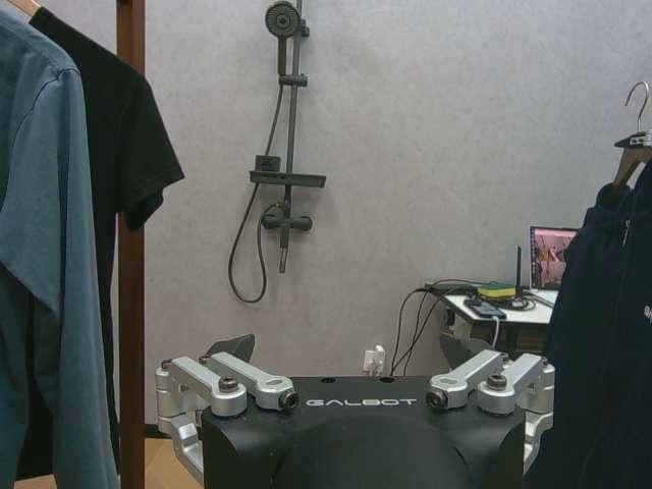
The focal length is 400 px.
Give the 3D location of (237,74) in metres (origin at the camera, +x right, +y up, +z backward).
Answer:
(-0.347, 0.671, -1.532)

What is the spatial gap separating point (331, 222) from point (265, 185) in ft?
0.977

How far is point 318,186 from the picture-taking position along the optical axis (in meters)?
1.490

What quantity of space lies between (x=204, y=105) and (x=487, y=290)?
4.084 ft

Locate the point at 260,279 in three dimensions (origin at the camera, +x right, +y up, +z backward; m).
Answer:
(-0.275, -0.120, -1.629)

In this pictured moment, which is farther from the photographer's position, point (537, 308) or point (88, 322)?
point (537, 308)

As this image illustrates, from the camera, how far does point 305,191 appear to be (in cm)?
159.3

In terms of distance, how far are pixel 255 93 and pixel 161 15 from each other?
447 mm

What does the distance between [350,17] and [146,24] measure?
773 mm

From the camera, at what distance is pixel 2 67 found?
455mm

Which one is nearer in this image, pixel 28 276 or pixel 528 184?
pixel 28 276

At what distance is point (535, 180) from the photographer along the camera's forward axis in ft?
5.314

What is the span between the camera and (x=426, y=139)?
1.585 meters

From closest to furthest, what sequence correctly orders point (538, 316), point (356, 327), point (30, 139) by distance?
point (30, 139) < point (538, 316) < point (356, 327)

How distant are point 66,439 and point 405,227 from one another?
1.339 m

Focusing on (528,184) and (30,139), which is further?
(528,184)

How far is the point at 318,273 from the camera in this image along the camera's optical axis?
5.362 feet

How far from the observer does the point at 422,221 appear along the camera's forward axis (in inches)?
63.94

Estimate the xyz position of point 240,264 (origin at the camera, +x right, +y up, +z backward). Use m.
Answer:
(-0.351, -0.058, -1.617)

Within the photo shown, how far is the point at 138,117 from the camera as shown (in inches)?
22.65

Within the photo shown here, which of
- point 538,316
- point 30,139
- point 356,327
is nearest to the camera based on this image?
point 30,139

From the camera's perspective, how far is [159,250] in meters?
1.599

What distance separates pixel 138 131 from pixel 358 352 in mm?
1320
